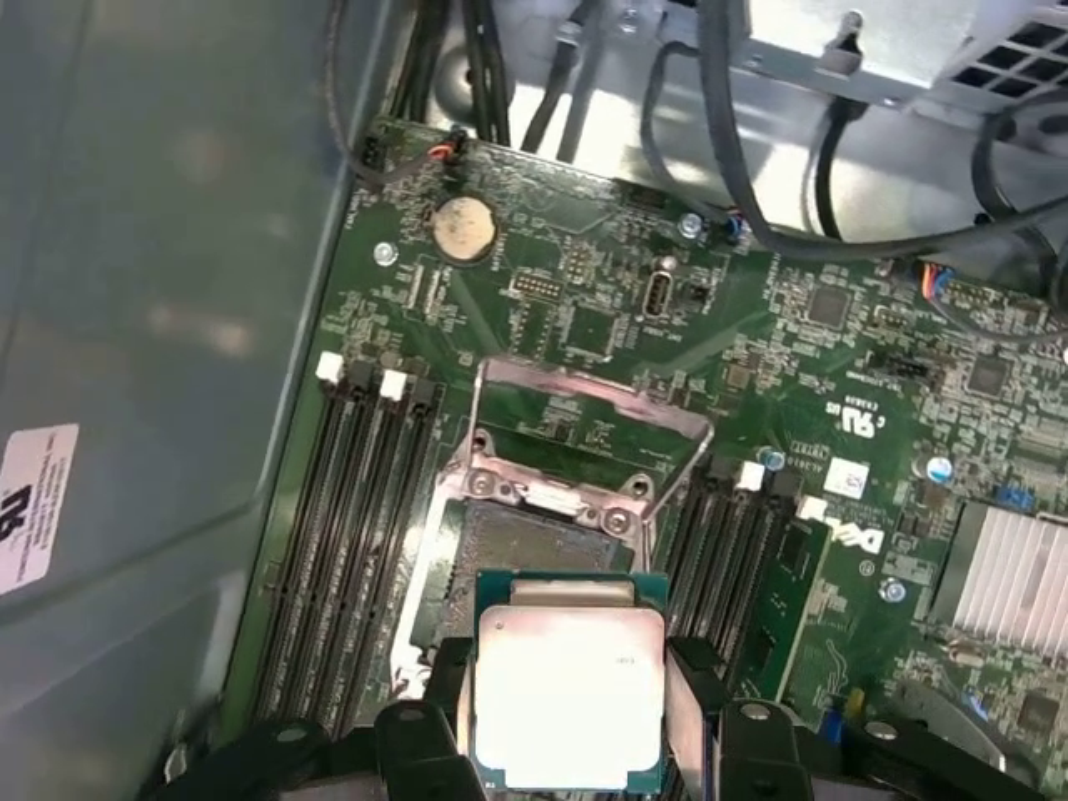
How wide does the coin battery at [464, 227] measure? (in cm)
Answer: I'd say 2.0 centimetres.
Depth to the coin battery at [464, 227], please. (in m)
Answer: About 0.215 metres from the camera.
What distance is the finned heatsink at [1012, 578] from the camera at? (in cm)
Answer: It's roughly 21.4 centimetres from the lens.
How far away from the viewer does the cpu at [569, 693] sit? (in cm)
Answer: The depth is 15.1 centimetres.
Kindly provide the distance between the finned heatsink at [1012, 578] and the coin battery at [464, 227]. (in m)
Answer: Approximately 0.213 metres.
